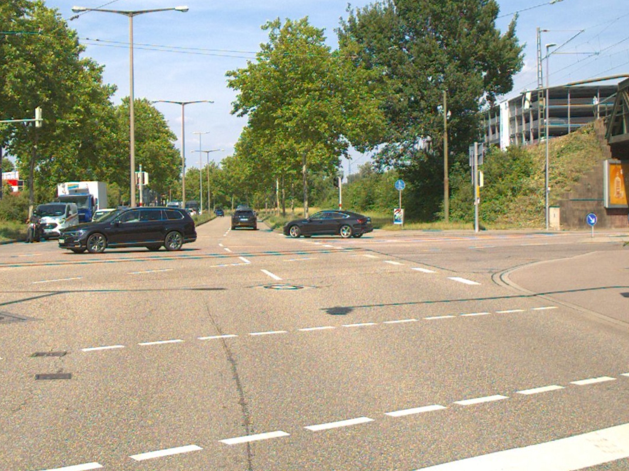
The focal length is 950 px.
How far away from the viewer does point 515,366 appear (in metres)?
8.85

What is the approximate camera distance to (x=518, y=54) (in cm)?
6846

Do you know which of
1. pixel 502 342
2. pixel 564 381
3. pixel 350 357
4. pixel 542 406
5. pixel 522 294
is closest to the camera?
pixel 542 406

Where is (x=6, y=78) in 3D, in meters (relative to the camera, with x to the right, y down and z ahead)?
(-14.97, -7.28, 45.11)

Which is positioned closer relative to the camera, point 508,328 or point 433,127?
point 508,328

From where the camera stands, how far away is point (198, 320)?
475 inches

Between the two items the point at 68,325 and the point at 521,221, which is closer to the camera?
the point at 68,325

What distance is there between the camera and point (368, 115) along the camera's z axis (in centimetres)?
5711

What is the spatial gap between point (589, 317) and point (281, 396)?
21.3ft

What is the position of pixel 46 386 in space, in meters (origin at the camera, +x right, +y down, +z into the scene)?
(-2.21, 1.18, 7.75)

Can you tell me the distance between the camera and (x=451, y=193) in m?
63.0

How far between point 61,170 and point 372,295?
62.7 m

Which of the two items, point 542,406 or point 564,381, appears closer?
point 542,406

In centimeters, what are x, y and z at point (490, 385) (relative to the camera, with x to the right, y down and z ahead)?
(146, 119, 800)

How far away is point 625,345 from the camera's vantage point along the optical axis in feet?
33.9

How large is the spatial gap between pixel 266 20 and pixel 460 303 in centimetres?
4802

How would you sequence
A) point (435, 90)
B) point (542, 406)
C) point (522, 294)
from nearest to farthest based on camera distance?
point (542, 406) < point (522, 294) < point (435, 90)

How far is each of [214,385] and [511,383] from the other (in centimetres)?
250

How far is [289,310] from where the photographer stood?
13186 millimetres

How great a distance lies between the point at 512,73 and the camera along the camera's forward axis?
6825cm

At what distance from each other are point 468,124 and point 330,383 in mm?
60543

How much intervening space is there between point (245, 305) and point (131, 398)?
6516 mm

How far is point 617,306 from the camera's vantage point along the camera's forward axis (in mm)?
13646
